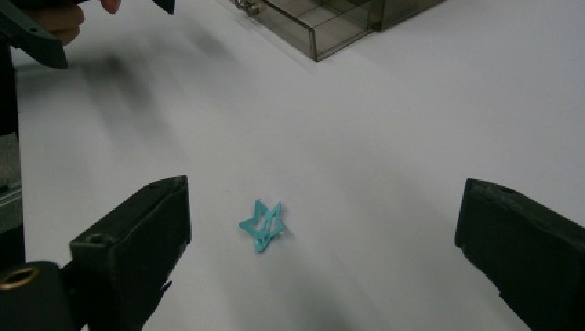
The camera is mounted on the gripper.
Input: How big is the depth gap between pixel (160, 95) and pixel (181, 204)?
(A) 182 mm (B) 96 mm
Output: A
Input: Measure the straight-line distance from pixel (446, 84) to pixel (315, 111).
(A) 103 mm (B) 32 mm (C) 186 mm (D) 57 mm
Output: A
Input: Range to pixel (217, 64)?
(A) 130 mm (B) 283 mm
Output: B
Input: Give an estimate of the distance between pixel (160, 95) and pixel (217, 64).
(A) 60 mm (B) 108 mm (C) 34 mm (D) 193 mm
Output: A
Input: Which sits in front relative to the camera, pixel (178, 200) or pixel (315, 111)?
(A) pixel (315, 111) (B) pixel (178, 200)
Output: B
